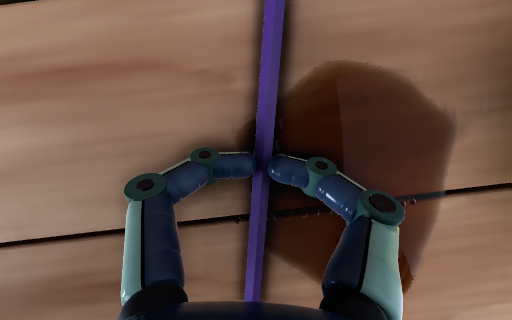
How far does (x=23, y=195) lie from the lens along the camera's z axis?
3.45 inches

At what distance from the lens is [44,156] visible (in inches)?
3.33

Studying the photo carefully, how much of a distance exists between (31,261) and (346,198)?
0.464 ft

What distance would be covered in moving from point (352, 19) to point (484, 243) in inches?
4.68

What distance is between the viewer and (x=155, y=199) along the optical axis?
0.184 ft

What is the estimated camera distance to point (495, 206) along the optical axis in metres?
0.092

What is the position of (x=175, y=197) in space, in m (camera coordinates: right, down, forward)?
(-0.026, 0.012, 0.064)

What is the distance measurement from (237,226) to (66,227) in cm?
7.7

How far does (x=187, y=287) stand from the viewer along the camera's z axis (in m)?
0.097

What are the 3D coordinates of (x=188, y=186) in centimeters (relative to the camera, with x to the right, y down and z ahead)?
(-2.2, 0.9, 6.7)

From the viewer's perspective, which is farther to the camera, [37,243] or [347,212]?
[37,243]

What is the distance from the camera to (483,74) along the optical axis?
0.081 m

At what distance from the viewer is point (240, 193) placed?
3.50 inches

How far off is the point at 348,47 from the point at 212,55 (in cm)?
5.3

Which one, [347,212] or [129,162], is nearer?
[347,212]

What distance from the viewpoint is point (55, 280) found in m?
0.096

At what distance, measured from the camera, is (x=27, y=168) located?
8.6cm

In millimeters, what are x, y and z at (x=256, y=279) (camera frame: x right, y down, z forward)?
(0, 53, 89)

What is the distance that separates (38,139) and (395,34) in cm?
15.0

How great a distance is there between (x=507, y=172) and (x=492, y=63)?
0.157ft

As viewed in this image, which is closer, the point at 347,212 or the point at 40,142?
the point at 347,212
